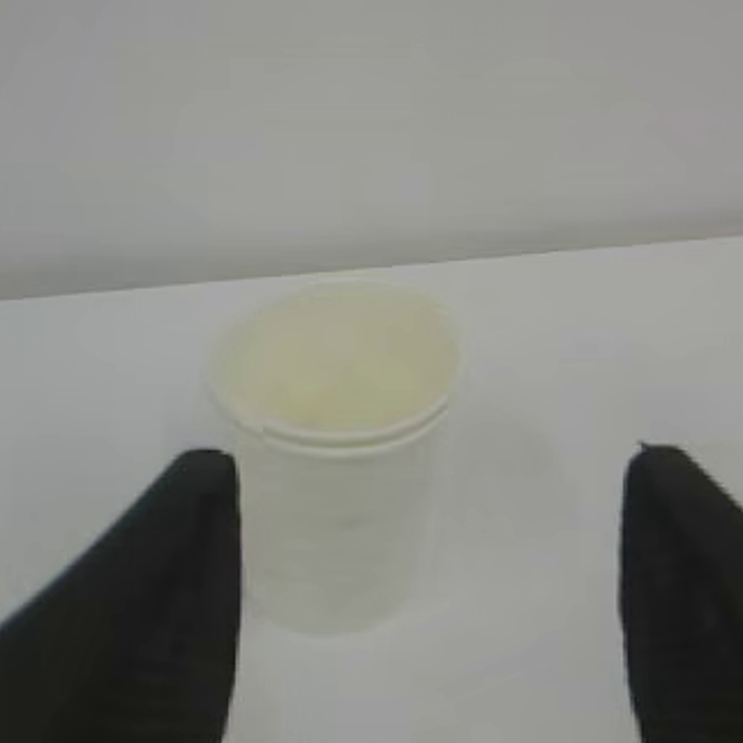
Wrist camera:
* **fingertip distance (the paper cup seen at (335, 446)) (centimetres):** 17.0
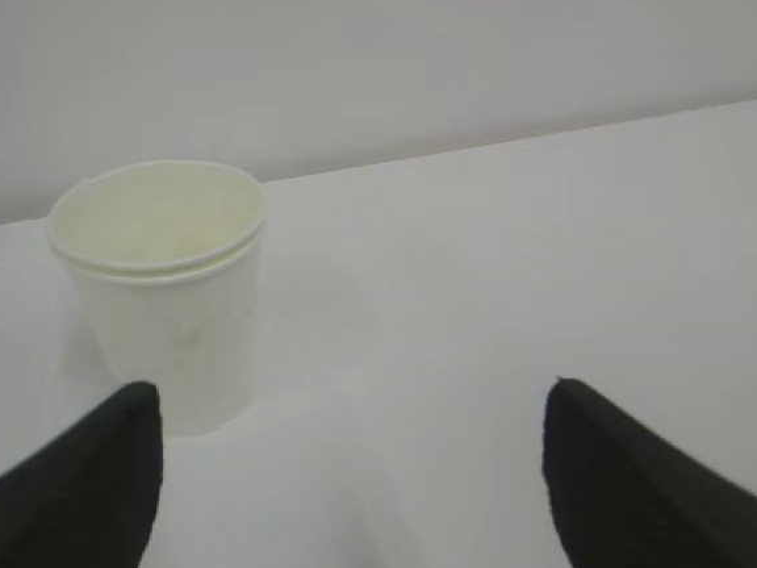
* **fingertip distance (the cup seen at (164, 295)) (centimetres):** 10.1
